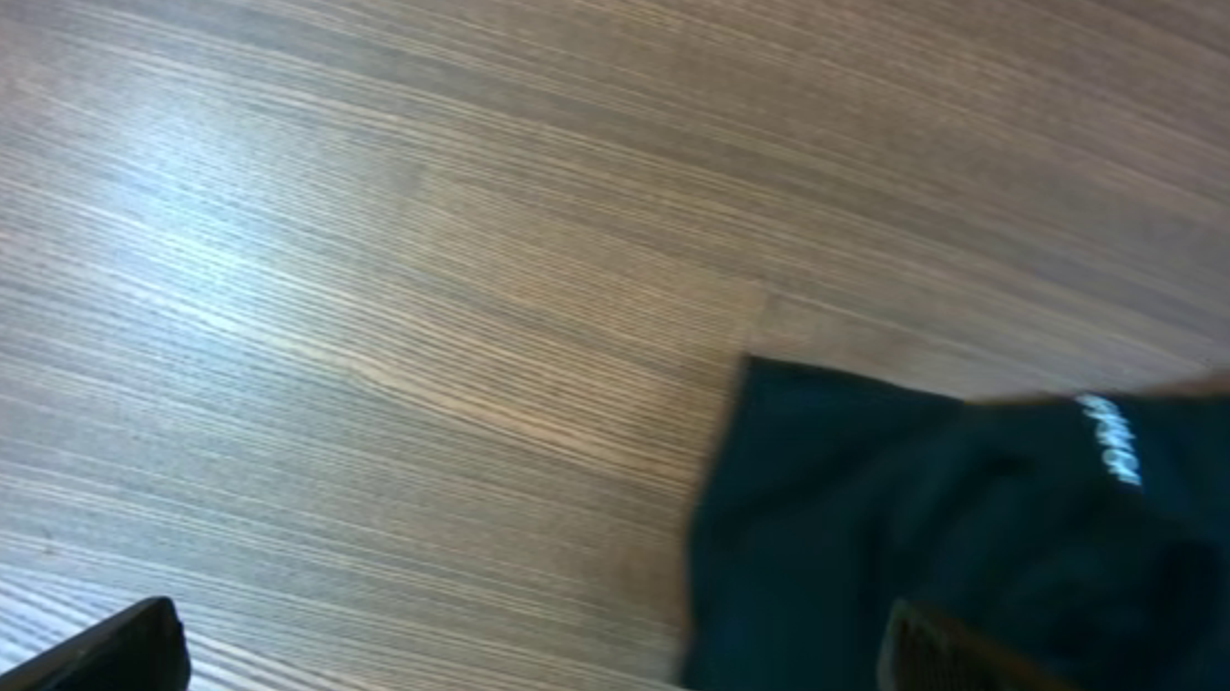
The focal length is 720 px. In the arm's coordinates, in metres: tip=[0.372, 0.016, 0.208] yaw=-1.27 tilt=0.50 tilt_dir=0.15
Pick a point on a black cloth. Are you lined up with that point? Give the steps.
Black cloth: at (1042, 519)
Spot straight below the gripper: (494, 477)
Gap right in the picture ≈ 0.251 m
Gap up in the picture ≈ -0.017 m
Picture right, in the arm's axes = (cos(yaw), sin(yaw)) = (cos(-1.27), sin(-1.27)) = (0.296, -0.955)
Picture up, in the arm's axes = (-sin(yaw), cos(yaw)) = (0.955, 0.296)
Move = gap right × picture right + gap up × picture up = 0.251 × (0.296, -0.955) + (-0.017) × (0.955, 0.296) = (0.058, -0.245) m
Goal = tip + move = (0.372, 0.016) + (0.058, -0.245) = (0.430, -0.229) m
Distance to move = √(0.058² + (-0.245)²) = 0.252 m
Lined up (within 0.02 m)? 0.252 ≥ 0.02, so no
